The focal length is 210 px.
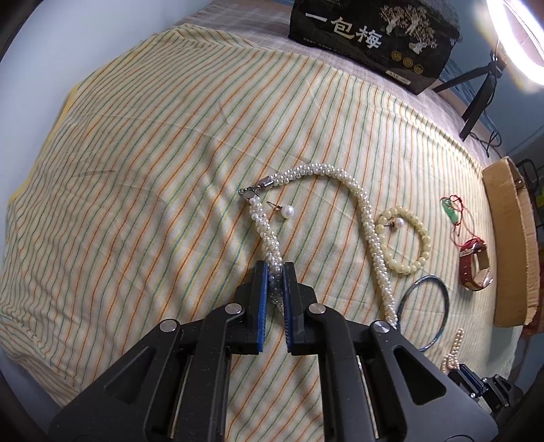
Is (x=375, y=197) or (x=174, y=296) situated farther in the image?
(x=375, y=197)

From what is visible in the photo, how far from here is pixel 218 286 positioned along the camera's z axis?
0.117m

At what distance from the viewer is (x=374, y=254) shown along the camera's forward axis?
5.46 inches

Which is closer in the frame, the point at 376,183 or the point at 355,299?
the point at 355,299

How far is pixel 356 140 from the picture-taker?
0.171 meters

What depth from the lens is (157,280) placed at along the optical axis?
0.111 meters

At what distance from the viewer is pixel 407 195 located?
0.537 feet

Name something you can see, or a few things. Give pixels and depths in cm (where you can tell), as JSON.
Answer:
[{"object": "loose pearl earring", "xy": [285, 211], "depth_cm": 13.6}, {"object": "thick braided pearl necklace", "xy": [360, 201]}]

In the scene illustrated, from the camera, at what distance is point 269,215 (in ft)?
0.446

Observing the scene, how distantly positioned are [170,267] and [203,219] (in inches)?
1.47

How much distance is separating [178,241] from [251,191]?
2.25 inches

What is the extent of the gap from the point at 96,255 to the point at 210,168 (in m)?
0.105

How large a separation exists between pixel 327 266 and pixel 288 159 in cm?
8.1

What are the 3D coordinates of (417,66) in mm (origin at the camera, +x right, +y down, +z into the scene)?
(215, -221, 196)

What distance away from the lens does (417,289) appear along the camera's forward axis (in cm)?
13.7

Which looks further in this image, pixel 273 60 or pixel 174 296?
pixel 273 60

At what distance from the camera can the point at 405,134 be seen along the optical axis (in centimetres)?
19.1

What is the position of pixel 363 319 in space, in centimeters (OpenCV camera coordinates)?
(6.4, 7.4, 12.5)
